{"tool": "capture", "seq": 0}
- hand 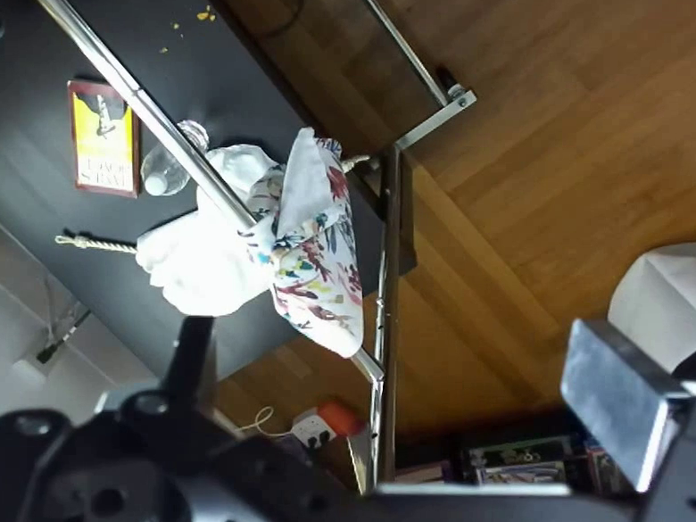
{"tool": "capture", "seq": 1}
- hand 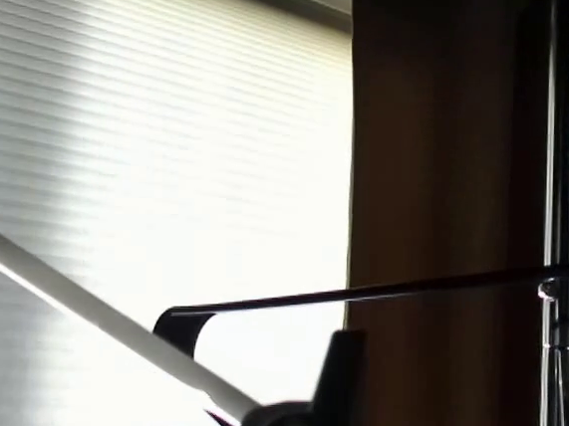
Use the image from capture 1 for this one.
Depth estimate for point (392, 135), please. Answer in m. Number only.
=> 1.23
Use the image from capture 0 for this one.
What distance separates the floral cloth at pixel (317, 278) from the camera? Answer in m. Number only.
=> 0.65
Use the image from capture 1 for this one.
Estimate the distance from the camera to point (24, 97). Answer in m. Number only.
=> 1.09
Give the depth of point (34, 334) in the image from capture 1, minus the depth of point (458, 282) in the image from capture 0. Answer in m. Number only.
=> -0.68
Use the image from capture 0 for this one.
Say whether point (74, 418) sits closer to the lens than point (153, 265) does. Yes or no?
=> No.
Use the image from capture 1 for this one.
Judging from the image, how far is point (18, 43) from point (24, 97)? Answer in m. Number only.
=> 0.08
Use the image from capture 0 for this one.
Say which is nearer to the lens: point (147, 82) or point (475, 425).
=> point (147, 82)
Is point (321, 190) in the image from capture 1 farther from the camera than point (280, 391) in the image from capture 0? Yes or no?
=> No.
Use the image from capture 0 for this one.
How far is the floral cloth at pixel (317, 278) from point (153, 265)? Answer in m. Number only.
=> 0.53
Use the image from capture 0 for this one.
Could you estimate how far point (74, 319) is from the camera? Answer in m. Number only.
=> 1.54
